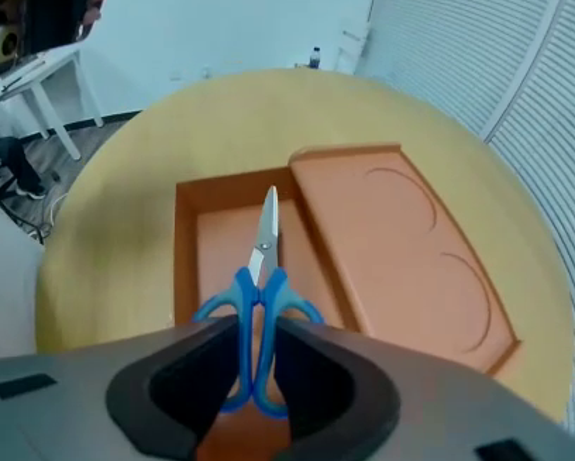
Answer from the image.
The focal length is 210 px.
Q1. Can you measure the surface at x=219, y=20 to the open orange box at x=213, y=212?
A: 696.2 centimetres
B: 173.3 centimetres
C: 86.5 centimetres
D: 347.4 centimetres
A1. B

Q2. Which one is closer up, the open orange box at x=213, y=212 or the surface at x=226, y=172?
A: the surface at x=226, y=172
B: the open orange box at x=213, y=212
A2. B

Q3. How far away does the surface at x=283, y=45 sit from the point where this was shot?
A: 131.2 centimetres
B: 17.6 centimetres
C: 67.1 centimetres
D: 34.4 centimetres
A3. A

Q4. distance camera the surface at x=219, y=20
A: 208.6 centimetres
B: 408.2 centimetres
C: 106.6 centimetres
A4. C

Q5. Work out how far the surface at x=152, y=178 is from the camera's viewpoint.
A: 36.8 centimetres
B: 25.8 centimetres
C: 52.7 centimetres
A5. B

